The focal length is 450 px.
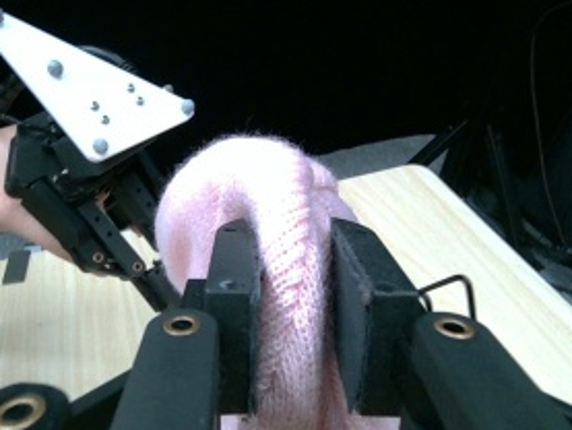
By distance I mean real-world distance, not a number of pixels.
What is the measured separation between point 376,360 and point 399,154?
1617mm

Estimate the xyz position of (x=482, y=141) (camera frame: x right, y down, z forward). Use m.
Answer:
(0.582, -0.219, 1.398)

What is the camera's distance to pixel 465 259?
0.495m

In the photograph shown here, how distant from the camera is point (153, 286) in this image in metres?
0.246

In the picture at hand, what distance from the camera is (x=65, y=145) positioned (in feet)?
0.667

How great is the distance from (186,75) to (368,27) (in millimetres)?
475

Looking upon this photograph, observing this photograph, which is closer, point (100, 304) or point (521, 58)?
point (100, 304)

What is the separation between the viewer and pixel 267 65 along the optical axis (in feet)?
3.666

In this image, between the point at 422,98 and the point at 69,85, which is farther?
the point at 422,98

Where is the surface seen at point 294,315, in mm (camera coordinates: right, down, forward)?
(1, 19, 85)

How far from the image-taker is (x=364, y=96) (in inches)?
51.02

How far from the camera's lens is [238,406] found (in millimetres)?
78

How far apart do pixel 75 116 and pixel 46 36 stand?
1.35 inches

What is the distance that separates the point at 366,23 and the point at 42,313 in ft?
3.378

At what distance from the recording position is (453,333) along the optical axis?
69 millimetres

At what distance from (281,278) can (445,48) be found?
53.65 inches

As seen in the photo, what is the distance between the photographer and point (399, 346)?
74mm

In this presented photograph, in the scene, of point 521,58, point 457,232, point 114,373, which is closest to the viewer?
point 114,373

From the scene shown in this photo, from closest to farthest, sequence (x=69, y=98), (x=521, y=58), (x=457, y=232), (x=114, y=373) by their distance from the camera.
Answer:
(x=69, y=98) → (x=114, y=373) → (x=457, y=232) → (x=521, y=58)

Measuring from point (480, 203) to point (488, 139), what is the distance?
258mm

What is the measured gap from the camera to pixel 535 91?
51.16 inches

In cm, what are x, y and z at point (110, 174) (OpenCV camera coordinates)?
(-9.5, -2.2, 23.6)

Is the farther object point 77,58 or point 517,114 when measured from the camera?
point 517,114
